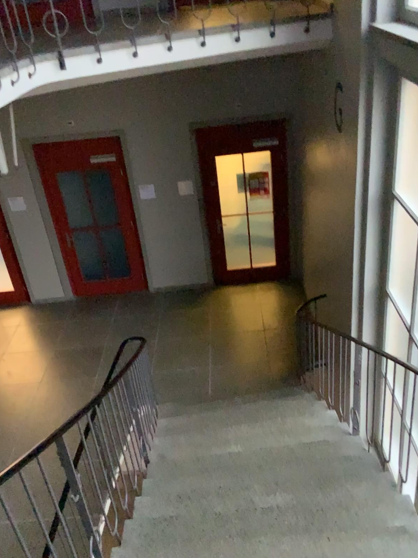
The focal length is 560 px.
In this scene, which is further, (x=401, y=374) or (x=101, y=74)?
(x=101, y=74)

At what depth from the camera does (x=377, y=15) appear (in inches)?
145

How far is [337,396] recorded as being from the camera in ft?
15.6

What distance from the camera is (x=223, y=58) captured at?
470 cm

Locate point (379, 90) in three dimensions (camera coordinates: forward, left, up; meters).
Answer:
(3.98, -1.21, 1.34)

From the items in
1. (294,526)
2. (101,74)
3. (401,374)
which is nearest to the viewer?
(294,526)

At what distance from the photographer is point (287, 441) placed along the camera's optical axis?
14.1 feet

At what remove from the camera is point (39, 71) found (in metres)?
4.16

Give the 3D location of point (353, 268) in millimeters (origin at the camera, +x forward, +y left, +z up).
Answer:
(4702, -1215, 89)

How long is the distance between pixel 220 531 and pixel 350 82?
10.5 feet

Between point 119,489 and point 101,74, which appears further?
point 101,74

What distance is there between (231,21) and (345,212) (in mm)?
1815

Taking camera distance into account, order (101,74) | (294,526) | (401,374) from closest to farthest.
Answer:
1. (294,526)
2. (401,374)
3. (101,74)

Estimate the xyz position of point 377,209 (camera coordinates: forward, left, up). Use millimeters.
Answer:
(4357, -1310, 537)

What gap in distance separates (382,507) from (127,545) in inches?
55.4

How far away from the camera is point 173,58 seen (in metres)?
4.61

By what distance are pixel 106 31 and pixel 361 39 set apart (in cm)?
195

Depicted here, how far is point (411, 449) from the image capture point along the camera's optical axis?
10.3 feet

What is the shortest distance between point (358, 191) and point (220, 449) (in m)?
2.29

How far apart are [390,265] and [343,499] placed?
75.1 inches

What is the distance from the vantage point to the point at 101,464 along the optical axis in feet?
9.72

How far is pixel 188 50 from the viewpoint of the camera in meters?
4.61
